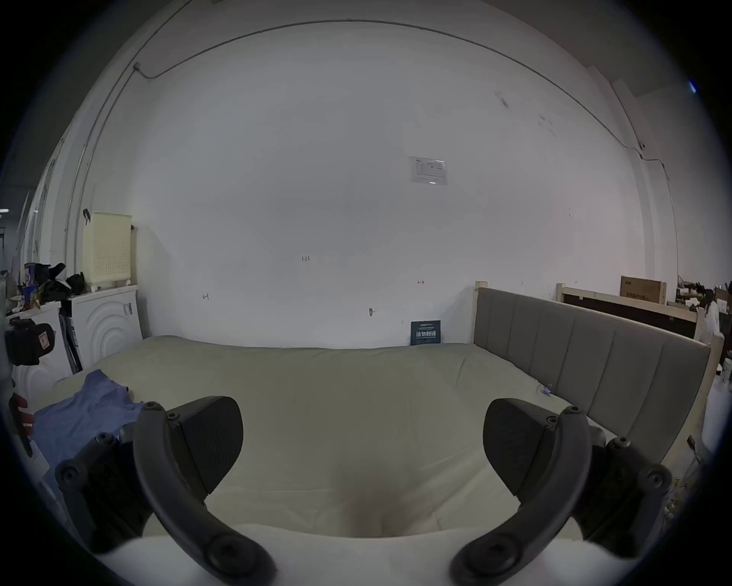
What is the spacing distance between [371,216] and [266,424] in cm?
100.6

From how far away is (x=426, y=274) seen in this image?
1.132 m

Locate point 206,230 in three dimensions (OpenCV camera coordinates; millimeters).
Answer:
(-941, -369, 1016)

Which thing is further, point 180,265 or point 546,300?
point 180,265

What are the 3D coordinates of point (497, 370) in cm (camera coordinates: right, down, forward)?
(50.9, 29.8, 70.5)

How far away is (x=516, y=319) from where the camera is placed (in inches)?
29.32

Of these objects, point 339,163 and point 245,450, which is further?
point 339,163

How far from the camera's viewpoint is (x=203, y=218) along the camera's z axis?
1005 mm

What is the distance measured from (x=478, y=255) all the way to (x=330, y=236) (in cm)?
83.8

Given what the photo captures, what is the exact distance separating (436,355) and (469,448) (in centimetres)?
58.6

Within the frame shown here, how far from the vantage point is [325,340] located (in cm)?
113.0

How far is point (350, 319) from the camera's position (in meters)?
1.129

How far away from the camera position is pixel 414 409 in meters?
0.566

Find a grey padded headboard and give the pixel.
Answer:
[574,357]

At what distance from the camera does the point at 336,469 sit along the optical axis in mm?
360

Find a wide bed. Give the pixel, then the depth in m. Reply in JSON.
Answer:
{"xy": [357, 396], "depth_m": 0.652}

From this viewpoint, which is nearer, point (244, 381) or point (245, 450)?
point (245, 450)

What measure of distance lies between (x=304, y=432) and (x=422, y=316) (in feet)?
2.835

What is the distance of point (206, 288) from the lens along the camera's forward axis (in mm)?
1053
